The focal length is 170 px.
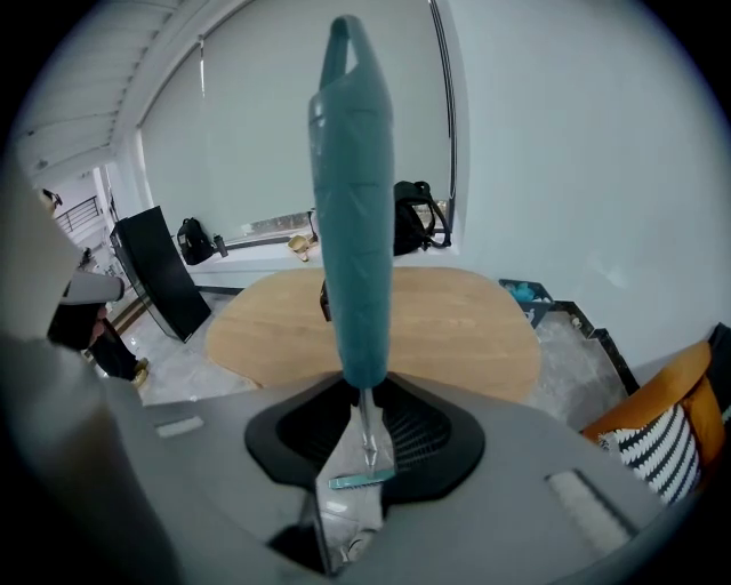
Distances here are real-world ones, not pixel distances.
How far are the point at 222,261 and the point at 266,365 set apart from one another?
1534 millimetres

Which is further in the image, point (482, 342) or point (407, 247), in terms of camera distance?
point (407, 247)

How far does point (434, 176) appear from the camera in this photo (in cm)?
82.2

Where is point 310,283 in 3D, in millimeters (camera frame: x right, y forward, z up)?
(-214, 615, 23)

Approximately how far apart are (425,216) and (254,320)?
1.008 m

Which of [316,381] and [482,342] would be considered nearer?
[316,381]

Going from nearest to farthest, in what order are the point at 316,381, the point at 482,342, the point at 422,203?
the point at 316,381 < the point at 482,342 < the point at 422,203

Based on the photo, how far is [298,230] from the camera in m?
1.360

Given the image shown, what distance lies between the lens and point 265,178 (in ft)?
3.190

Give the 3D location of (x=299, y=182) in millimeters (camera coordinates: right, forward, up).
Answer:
(-441, 960, 695)

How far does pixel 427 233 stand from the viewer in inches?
38.99

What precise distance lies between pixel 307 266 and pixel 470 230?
943mm

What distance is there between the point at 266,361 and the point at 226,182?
1.525 meters

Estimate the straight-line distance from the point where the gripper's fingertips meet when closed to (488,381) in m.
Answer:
0.302

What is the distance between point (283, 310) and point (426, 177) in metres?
0.968

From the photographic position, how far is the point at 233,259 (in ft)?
4.109

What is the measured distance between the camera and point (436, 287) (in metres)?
0.509

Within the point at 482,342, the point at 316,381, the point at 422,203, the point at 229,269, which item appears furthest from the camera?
the point at 229,269

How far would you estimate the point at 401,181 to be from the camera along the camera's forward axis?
81.4cm

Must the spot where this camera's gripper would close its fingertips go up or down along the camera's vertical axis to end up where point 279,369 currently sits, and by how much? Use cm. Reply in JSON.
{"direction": "down", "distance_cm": 12.4}

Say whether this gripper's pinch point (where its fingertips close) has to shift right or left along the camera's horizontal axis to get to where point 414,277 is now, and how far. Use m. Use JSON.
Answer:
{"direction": "right", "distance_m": 0.163}

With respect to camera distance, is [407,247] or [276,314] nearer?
[276,314]

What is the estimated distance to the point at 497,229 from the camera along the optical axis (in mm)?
689

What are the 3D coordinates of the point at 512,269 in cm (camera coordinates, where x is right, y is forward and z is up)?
(78.3, 77.2, 11.4)

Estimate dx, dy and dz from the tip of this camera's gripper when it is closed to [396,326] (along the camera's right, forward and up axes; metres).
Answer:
(0.076, 0.300, -0.034)

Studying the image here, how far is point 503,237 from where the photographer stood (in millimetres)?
701

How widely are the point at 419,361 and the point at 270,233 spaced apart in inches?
66.25
